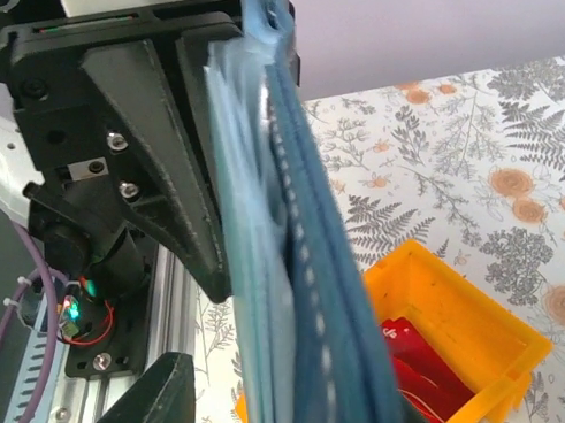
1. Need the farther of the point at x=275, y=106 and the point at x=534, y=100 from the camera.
The point at x=534, y=100.
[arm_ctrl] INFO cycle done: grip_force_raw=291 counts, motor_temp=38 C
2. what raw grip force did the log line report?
The log reported a raw grip force of 291 counts.
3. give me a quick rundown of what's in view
A piece of stitched fabric hangs close to the camera, next to black robot hardware with screws and some wiring. Behind it, an open plastic bin with something inside sits on a surface printed with ferns and flowers. A plain wall runs along the top.
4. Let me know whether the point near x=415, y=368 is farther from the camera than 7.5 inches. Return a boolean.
True
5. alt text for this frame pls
Stitched fabric hanging beside black robot parts, with a plastic bin on a botanical-print surface behind.
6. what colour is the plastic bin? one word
Orange
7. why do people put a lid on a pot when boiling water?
A lid traps heat and steam, so the water boils faster and uses less energy.
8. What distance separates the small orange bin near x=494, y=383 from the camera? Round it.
12 inches.
